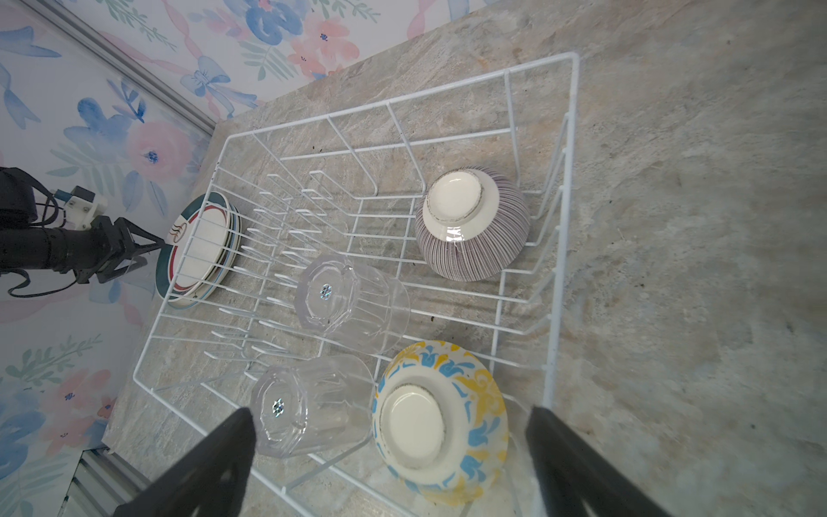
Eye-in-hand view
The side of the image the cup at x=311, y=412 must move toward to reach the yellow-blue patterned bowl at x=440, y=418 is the right.
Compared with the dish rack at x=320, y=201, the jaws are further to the right in the image.
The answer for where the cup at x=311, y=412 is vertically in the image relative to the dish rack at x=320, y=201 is down.
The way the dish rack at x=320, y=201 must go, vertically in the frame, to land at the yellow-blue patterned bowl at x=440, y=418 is down.
